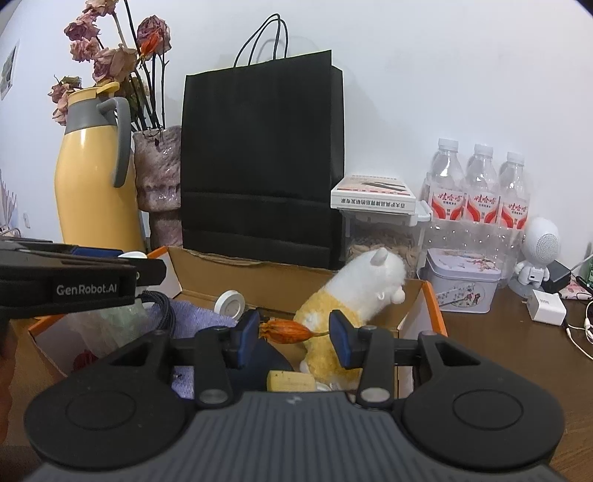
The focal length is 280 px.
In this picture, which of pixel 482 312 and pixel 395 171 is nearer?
pixel 482 312

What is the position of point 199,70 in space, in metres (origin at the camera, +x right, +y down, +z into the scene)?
(-0.196, -0.361, 0.455)

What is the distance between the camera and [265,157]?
0.369 metres

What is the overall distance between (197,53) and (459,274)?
2.014ft

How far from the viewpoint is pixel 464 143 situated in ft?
1.209

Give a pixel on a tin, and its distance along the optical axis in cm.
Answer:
(460, 286), 31.5 cm

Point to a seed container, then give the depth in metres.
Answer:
[382,237], 0.351 metres

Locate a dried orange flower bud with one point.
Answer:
(287, 330)

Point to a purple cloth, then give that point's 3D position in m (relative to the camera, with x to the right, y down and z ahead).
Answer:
(193, 315), at (-0.095, 0.063, 0.239)

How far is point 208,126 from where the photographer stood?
0.383m

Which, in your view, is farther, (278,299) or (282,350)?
(278,299)

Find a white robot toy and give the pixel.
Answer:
(537, 256)

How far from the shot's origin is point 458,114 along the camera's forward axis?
35.5 centimetres

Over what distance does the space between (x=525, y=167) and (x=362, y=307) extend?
40.1 cm

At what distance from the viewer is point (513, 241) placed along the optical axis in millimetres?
348

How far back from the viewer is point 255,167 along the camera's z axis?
0.380 m

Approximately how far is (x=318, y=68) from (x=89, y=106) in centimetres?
32.6

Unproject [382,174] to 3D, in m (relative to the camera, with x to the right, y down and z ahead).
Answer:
(0.144, -0.122, 0.433)

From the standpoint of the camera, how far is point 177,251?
13.63 inches

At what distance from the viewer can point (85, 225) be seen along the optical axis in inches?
12.10

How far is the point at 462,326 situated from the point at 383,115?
340 millimetres
